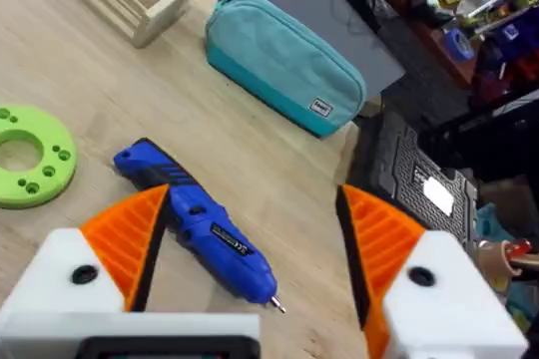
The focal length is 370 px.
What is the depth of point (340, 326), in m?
0.435
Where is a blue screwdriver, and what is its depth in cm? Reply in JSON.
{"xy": [197, 224], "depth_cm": 34.1}
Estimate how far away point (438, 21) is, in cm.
117.1
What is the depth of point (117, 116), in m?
0.379
